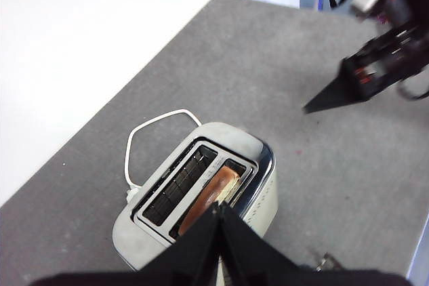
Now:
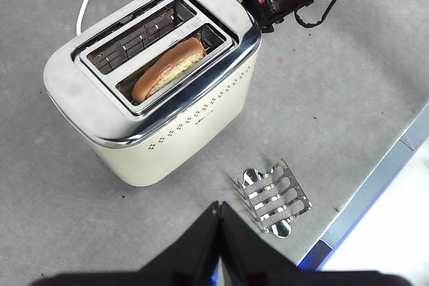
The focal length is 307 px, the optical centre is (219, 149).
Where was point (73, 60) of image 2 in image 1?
[133, 220]
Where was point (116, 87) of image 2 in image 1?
[170, 234]
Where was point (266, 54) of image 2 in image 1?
[285, 151]
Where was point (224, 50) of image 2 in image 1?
[248, 176]
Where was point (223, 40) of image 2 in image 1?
[245, 168]
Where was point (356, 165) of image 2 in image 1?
[403, 235]
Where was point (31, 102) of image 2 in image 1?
[100, 248]
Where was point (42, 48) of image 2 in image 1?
[101, 198]
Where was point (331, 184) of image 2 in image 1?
[385, 261]
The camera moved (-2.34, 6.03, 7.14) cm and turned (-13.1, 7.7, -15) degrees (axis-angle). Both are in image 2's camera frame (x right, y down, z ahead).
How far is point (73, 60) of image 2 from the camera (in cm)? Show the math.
Same point in image 1: (133, 220)
Lens distortion: small
Corrected for the turn = (133, 220) rotated by (13.1, -7.7, 15) degrees = (82, 120)
Disparity in y = 120 - 60 = 60 px
Pixels from centre = 120 - 149 = -29 px
Depth = (focal length * move down - pixels from centre * move ahead) / disparity = (307 * 6.03 - (-29) * 7.14) / 60 = (1851.21 - (-207.06)) / 60 = 2058.27 / 60 = 34.3 cm
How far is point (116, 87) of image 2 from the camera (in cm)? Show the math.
Same point in image 1: (170, 234)
Lens distortion: small
Corrected for the turn = (170, 234) rotated by (13.1, -7.7, 15) degrees = (117, 143)
Disparity in y = 143 - 87 = 56 px
Pixels from centre = 143 - 149 = -6 px
Depth = (focal length * move down - pixels from centre * move ahead) / disparity = (307 * 6.03 - (-6) * 7.14) / 56 = (1851.21 - (-42.84)) / 56 = 1894.05 / 56 = 33.8 cm
